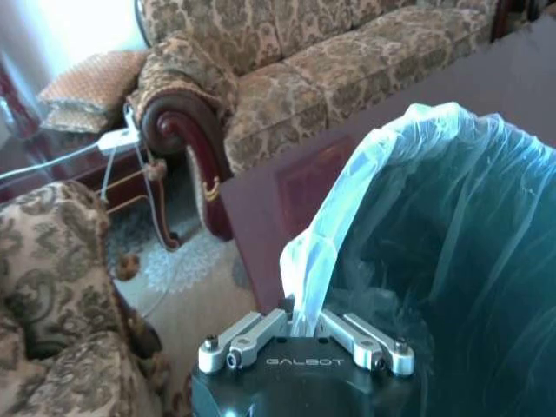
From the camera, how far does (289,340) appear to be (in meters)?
0.15

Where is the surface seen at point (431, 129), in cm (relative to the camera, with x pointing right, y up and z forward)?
(10.8, 4.5, 20.4)

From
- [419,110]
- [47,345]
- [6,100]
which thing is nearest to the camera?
[419,110]

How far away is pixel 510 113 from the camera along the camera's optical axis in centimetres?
86.6

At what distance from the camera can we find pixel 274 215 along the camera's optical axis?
79.4cm

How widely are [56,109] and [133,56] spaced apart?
439 millimetres

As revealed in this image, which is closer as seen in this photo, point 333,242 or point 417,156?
point 333,242

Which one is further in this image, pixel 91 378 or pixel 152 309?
pixel 152 309

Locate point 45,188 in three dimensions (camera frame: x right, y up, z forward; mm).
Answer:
(-669, 49, 786)

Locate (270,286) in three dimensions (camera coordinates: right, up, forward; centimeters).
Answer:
(-2.7, -12.8, 64.5)

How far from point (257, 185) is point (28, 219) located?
615 mm

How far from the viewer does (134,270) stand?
103.1 cm

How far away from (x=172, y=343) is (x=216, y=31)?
129.6cm

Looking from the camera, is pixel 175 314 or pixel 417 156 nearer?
pixel 417 156

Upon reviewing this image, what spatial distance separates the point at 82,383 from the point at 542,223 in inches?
33.61

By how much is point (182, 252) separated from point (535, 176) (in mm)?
1511

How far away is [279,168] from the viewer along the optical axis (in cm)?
94.2

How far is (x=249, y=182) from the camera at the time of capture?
0.93 meters

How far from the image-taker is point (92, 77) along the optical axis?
1.42 m

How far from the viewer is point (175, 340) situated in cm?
122.4

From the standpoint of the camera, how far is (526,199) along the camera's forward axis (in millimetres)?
220

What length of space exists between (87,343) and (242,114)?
3.100 feet

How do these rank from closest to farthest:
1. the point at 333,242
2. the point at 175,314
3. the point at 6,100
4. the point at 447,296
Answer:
the point at 333,242 → the point at 447,296 → the point at 175,314 → the point at 6,100
